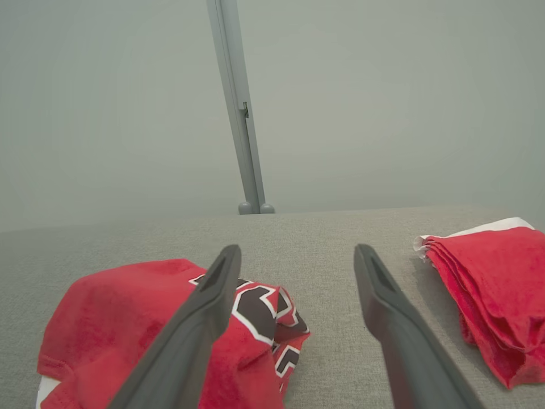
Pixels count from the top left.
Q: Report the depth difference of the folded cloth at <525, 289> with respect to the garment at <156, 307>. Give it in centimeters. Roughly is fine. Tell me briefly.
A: 4 cm behind.
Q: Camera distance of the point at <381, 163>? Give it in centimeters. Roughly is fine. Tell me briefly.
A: About 69 cm from the camera.
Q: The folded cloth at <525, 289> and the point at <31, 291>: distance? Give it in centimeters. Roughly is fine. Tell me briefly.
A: About 52 cm.
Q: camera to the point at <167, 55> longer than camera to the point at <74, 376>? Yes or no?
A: yes
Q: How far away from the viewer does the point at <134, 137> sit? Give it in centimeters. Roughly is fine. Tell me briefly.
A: It's about 77 cm away.
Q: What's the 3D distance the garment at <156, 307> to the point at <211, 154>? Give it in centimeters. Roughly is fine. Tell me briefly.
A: Somewhere around 63 cm.
